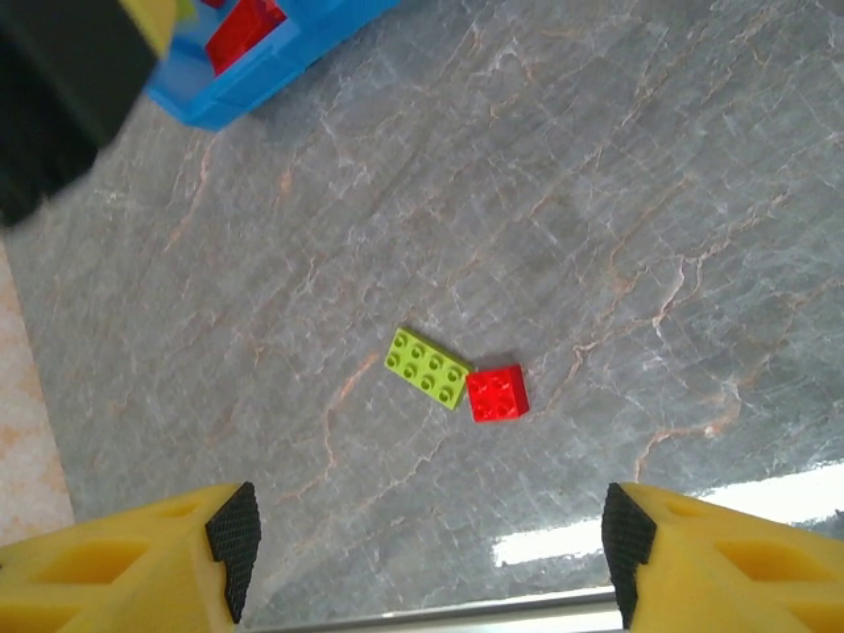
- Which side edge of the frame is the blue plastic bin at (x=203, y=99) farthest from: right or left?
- right
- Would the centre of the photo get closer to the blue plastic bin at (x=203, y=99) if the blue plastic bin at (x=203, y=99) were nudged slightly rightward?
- yes
